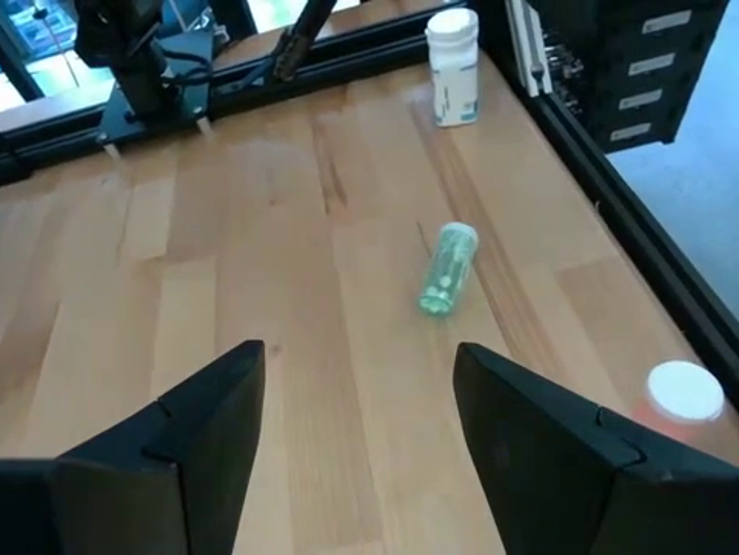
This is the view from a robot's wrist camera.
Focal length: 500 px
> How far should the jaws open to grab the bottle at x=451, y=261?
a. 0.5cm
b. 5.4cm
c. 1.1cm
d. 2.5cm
d
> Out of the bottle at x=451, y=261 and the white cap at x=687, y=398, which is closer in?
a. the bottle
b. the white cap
b
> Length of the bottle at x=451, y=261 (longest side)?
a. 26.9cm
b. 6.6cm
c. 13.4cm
b
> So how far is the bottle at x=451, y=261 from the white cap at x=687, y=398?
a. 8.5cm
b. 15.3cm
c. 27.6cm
b
